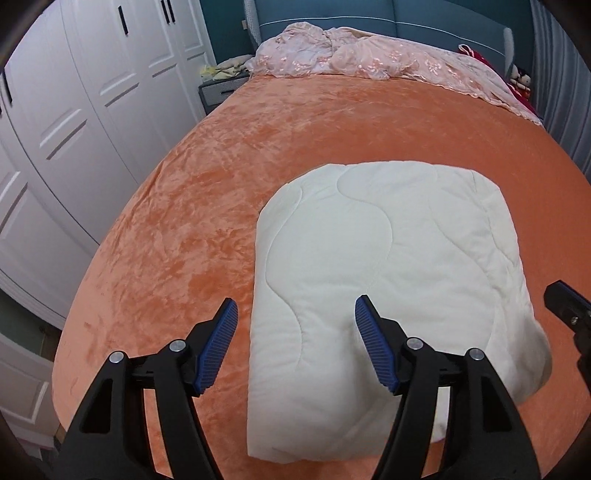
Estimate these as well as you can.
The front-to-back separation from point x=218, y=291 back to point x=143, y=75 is 0.538 meters.
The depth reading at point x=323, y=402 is 0.108 meters.
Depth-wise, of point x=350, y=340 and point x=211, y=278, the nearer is point x=350, y=340.
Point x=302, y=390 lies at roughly 0.116 meters from the camera.
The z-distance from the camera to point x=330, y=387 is 0.113 meters.
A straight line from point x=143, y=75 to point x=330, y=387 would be 1.512 meters long.
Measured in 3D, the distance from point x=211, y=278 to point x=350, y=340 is 0.216 meters.
